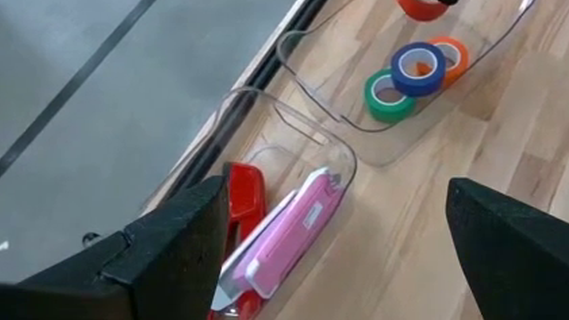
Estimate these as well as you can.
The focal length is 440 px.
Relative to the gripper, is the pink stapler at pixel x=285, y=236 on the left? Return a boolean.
true
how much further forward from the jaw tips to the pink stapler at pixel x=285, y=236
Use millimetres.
around 237 mm
